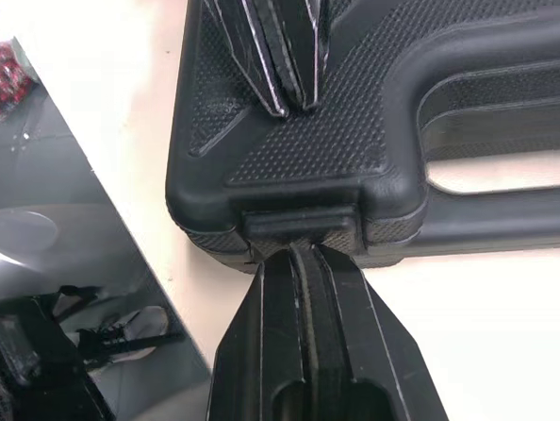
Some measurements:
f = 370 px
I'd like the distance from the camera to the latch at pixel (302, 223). It's 91 millimetres away.
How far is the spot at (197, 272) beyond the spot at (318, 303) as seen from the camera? The spot at (197, 272) sits 63 millimetres further back.
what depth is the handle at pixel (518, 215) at The depth is 96 millimetres.
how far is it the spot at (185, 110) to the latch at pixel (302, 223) Close to 46 millimetres.
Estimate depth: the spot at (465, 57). Close to 93 millimetres.
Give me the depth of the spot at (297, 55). About 87 millimetres.
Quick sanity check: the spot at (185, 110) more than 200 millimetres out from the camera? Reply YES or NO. NO.
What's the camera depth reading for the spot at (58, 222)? Depth: 343 millimetres.
